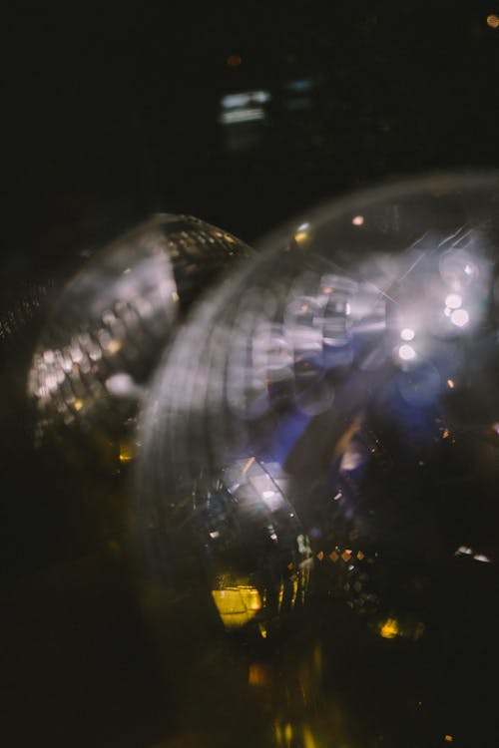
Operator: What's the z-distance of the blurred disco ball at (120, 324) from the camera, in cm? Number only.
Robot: 92.4
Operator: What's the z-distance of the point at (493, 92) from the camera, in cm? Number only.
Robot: 104.0
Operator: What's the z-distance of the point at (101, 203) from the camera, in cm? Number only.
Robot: 118.5
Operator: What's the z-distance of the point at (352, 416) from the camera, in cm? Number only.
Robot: 75.2
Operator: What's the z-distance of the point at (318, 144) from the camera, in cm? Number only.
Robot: 118.0
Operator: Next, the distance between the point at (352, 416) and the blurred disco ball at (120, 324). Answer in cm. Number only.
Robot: 29.1
